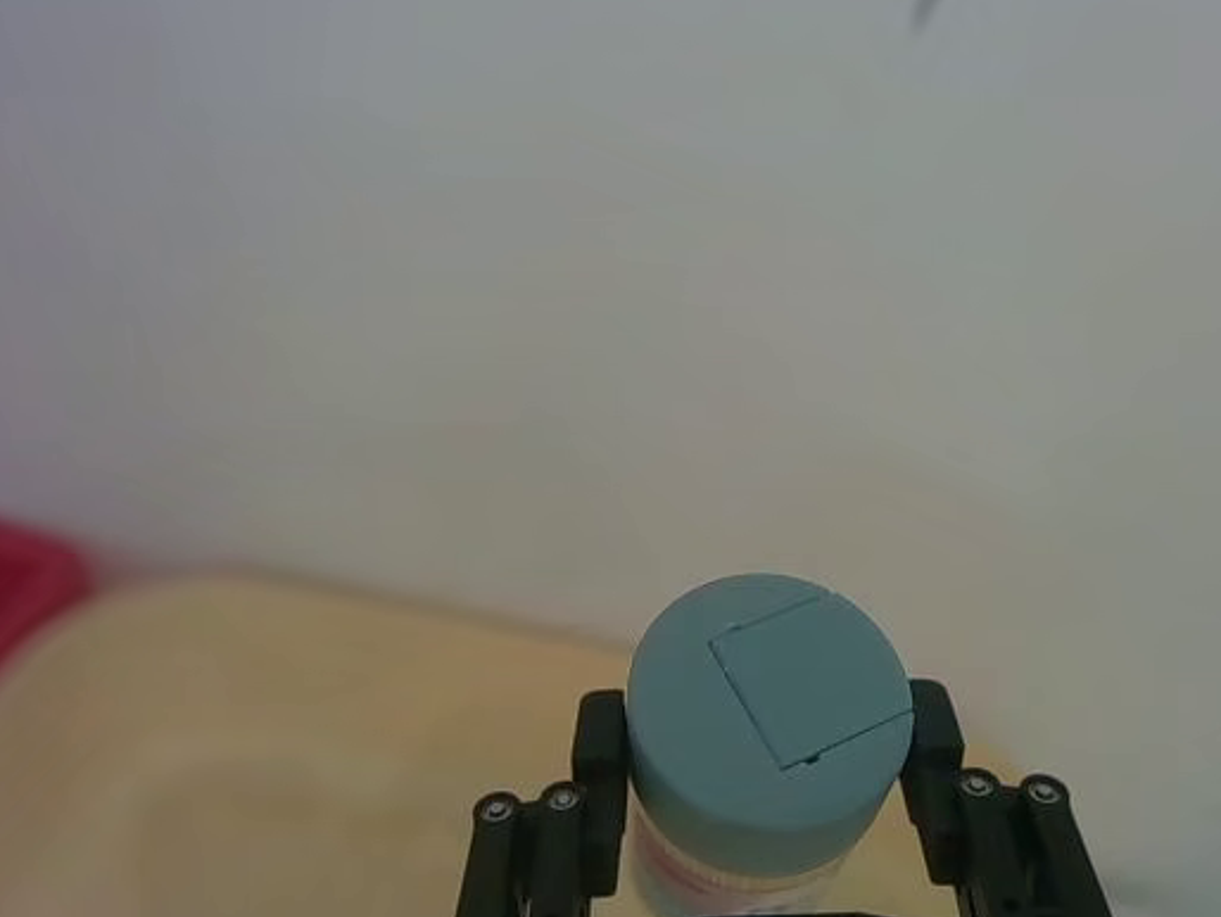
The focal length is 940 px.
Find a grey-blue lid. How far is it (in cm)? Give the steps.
Pixel: (766, 687)
Opposite edges: (769, 576), (769, 875)
Size in pixels = 875 - 576 = 299 px
Real size: about 5.0 cm
Distance from the camera = focal length * real size / size in pixels = 940 * 5.0 / 299 = 15.7 cm
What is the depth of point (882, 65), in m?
0.234
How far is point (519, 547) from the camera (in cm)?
32.7
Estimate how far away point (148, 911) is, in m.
0.290
